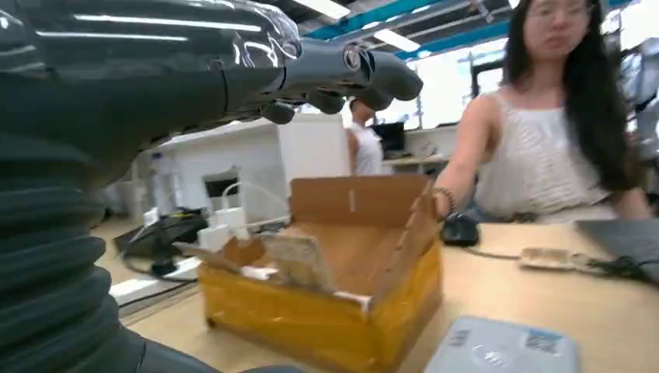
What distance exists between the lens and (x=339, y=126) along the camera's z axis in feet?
2.432

